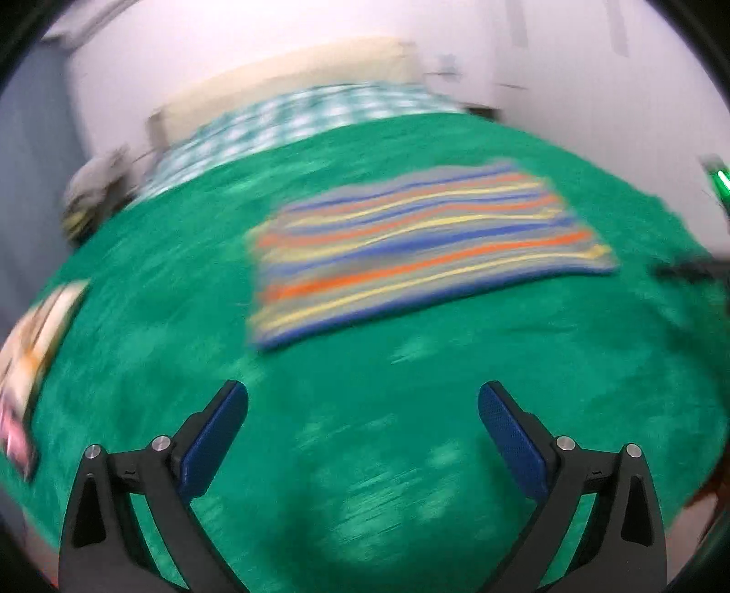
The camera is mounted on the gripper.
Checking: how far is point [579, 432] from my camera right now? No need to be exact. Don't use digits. five inches
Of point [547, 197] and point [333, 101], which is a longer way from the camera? point [333, 101]
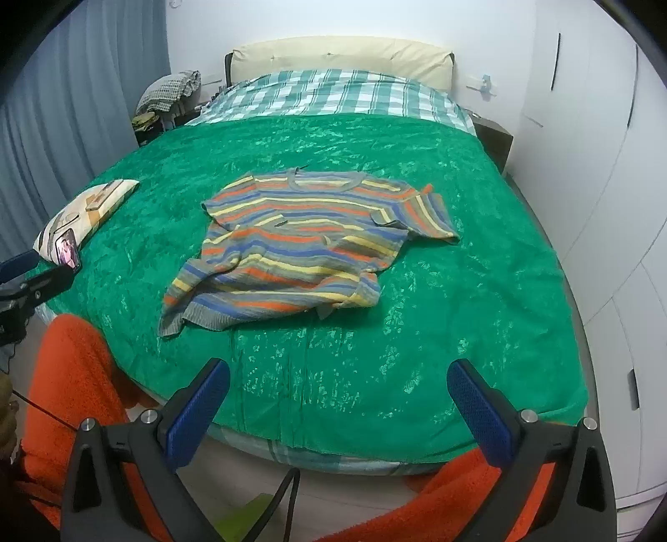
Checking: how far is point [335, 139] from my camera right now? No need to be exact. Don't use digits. twenty-nine inches
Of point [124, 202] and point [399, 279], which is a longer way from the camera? point [124, 202]
